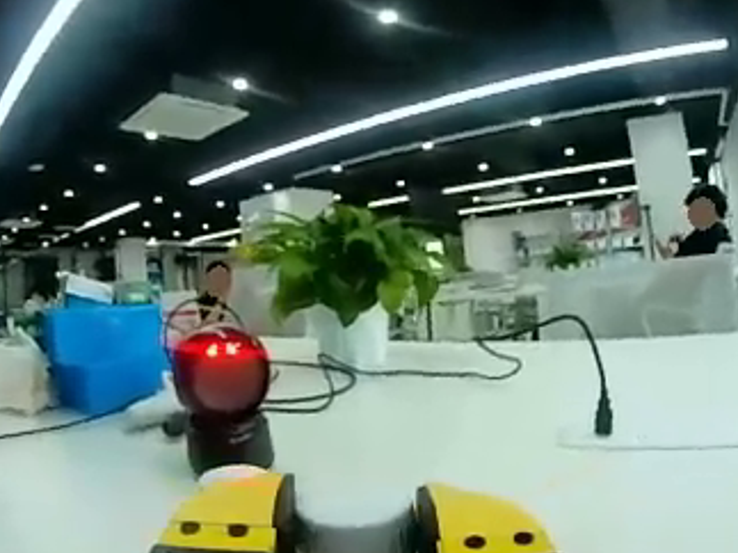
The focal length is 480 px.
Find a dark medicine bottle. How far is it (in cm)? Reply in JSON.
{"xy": [366, 549], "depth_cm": 9.0}
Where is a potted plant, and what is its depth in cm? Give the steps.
Pixel: (346, 263)
Edge pixels: (276, 219), (395, 309)
Span in the image = sqrt((395 - 276)^2 + (309 - 219)^2) = 149 px
Physical span: about 26.9 cm
Depth = focal length * physical span / span in the image = 480 * 26.9 / 149 = 86.7 cm
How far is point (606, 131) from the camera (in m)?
4.828
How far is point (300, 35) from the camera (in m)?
3.316
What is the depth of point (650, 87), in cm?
411.7
